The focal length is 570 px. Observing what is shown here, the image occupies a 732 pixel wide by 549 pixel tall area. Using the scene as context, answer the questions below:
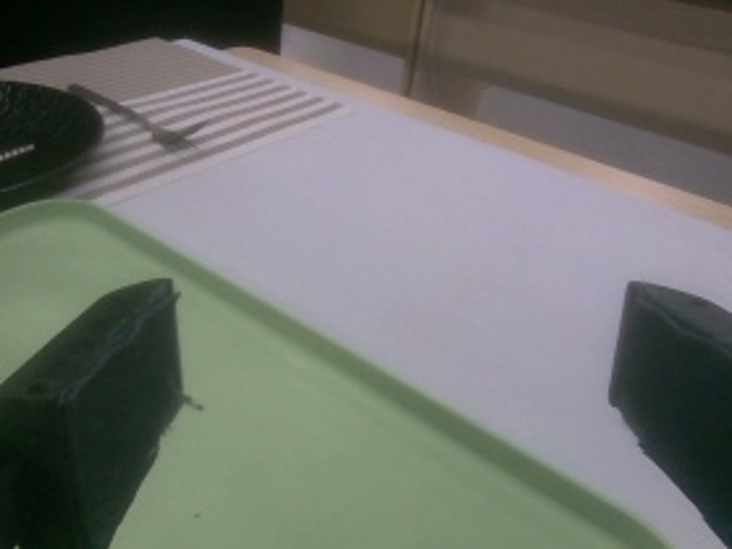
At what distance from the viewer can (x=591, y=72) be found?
152.1 centimetres

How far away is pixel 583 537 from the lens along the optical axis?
21.3 cm

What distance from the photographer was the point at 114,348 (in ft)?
0.22

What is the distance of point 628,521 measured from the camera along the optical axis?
8.22 inches

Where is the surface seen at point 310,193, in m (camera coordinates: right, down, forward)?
(-0.039, -0.057, 0.401)

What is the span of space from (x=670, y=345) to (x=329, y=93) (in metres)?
0.51

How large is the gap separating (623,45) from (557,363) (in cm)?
143.1

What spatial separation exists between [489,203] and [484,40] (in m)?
1.36

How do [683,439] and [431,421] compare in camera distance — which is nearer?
[683,439]

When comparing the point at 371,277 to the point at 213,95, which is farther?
the point at 213,95

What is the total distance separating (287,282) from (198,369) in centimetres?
8.0

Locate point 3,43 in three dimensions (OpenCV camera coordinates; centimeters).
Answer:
(-38.7, -24.7, 58.7)

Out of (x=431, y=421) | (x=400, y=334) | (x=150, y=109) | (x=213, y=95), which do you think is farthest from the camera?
(x=213, y=95)

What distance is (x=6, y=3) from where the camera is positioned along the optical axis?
57.4cm

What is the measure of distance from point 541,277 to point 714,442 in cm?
28.3

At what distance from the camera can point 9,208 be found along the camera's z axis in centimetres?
34.1

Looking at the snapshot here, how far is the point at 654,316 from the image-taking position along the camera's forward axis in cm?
8.9

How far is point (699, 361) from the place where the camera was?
0.268 feet

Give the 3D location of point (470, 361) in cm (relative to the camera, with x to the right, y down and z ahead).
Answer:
(5.2, 4.3, 28.8)

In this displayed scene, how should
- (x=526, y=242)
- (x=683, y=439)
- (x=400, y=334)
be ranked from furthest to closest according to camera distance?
(x=526, y=242) > (x=400, y=334) > (x=683, y=439)

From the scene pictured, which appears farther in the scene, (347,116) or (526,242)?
(347,116)

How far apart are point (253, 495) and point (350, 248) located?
0.576 feet

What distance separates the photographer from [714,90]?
55.84 inches
